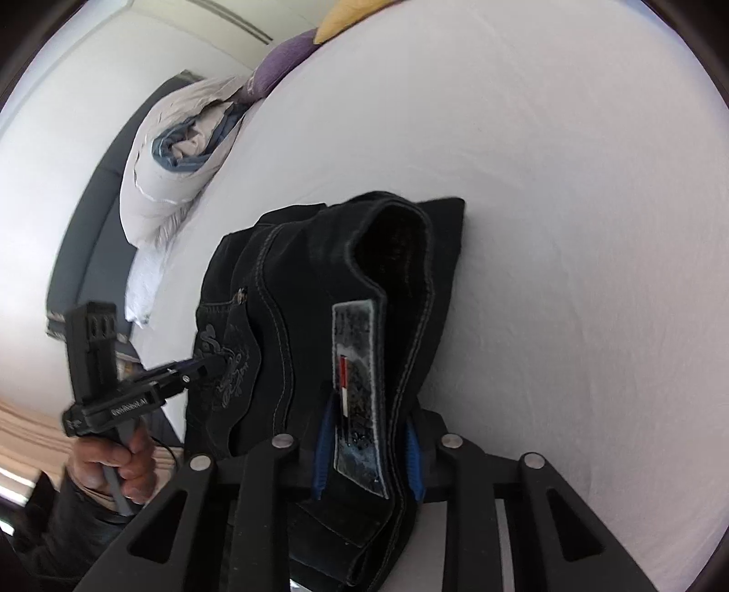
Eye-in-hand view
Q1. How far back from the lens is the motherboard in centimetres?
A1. This photo doesn't show any motherboard.

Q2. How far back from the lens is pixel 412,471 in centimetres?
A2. Close to 7.5 cm.

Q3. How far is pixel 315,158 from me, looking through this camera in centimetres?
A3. I'd say 26.6 cm.

